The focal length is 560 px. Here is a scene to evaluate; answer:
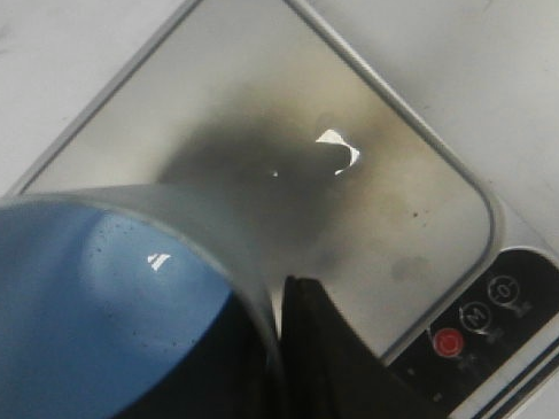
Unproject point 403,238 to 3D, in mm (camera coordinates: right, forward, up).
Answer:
(44, 200, -10)

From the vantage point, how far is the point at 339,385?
0.079 m

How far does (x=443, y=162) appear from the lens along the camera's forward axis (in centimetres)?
19.8

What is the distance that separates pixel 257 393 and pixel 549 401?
0.662 feet

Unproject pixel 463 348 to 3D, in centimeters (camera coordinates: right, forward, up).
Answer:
(7.0, 21.6, -5.3)

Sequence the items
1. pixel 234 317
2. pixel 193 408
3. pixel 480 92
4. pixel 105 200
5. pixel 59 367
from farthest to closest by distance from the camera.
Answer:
pixel 480 92, pixel 105 200, pixel 59 367, pixel 234 317, pixel 193 408

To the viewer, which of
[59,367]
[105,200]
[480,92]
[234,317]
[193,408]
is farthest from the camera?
[480,92]

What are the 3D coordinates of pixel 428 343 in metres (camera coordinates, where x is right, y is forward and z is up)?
(0.057, 0.217, -0.051)

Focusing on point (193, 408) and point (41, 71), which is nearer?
point (193, 408)

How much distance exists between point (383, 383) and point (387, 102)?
13.4cm

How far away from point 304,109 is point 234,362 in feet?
0.415

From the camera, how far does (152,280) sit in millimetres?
200

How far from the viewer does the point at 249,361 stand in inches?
3.45

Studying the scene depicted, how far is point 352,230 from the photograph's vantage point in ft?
0.658

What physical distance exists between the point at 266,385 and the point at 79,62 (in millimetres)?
194

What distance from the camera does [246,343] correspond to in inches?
3.74

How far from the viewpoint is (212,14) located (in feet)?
0.649

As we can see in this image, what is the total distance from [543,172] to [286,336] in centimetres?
16.3

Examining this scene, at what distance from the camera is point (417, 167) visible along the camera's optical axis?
0.198 metres

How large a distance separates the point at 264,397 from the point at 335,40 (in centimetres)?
14.6

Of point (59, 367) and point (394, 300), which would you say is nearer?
point (59, 367)

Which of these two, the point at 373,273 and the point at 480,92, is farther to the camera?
the point at 480,92

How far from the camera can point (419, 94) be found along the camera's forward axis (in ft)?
0.758
